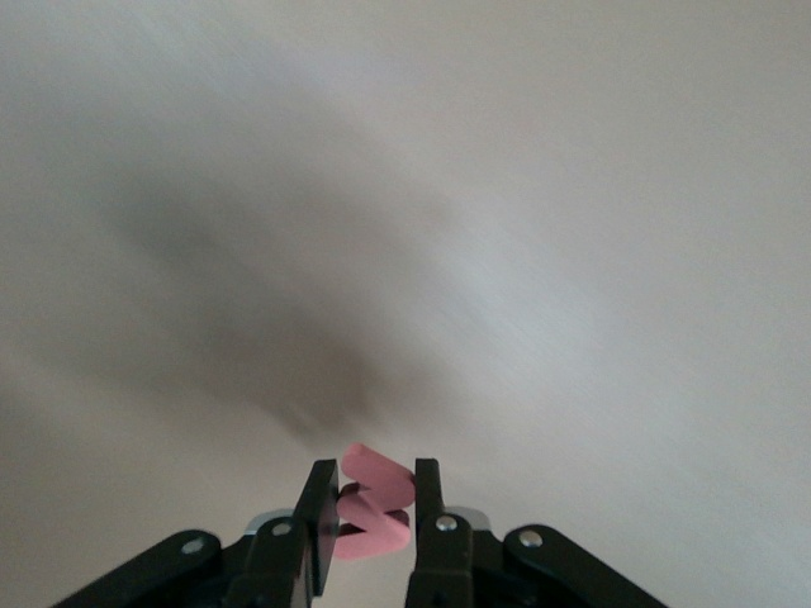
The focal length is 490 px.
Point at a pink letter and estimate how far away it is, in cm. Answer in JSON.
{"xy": [382, 517], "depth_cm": 14.3}
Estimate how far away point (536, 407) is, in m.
0.213
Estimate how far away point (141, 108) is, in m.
0.194
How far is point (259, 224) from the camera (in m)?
0.200
